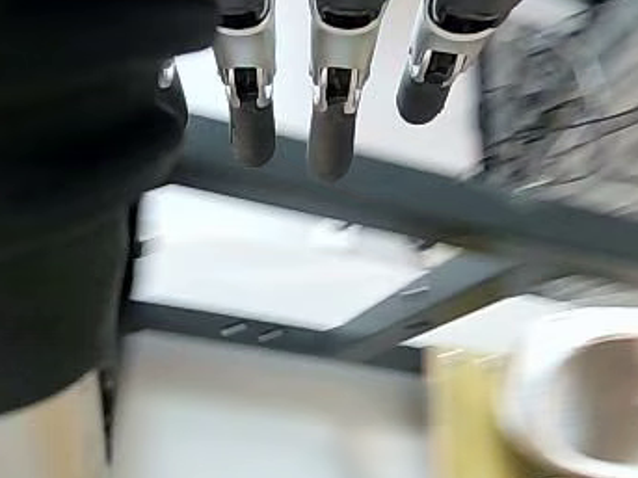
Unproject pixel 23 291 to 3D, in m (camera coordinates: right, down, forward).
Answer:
(-0.037, 0.007, 0.070)

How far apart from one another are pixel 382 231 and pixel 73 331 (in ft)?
0.505

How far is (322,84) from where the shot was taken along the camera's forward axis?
0.438ft

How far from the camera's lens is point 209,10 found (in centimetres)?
6.4

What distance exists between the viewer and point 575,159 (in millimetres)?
1104

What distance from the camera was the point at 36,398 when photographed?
9.1 centimetres

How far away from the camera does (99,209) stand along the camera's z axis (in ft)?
0.228

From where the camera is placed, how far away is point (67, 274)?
2.89 inches

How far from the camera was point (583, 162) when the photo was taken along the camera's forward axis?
1079 millimetres

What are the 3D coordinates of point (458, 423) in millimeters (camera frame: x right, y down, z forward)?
(106, 139, 455)

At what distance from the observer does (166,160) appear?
0.252 feet

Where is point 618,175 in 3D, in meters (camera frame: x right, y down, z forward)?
(0.515, -0.112, 0.997)

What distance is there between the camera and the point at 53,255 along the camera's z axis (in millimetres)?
70

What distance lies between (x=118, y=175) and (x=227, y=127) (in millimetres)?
166
